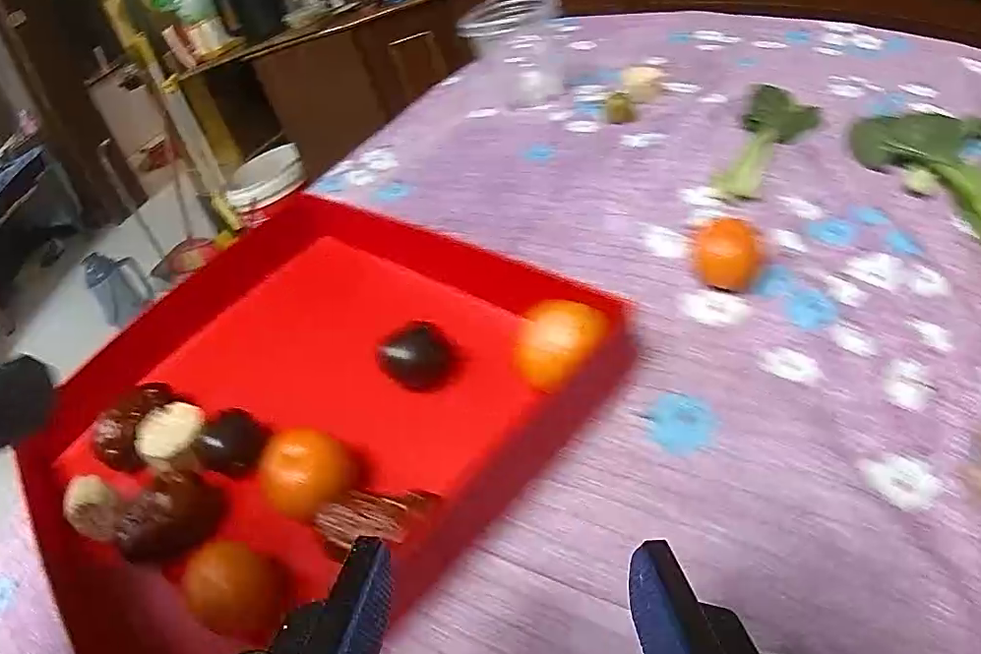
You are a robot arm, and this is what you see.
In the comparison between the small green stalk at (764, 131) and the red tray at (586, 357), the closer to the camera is the red tray.
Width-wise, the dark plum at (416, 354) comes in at 3 centimetres.
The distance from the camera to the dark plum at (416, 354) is 24 centimetres.
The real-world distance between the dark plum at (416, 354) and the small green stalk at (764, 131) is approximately 26 centimetres.
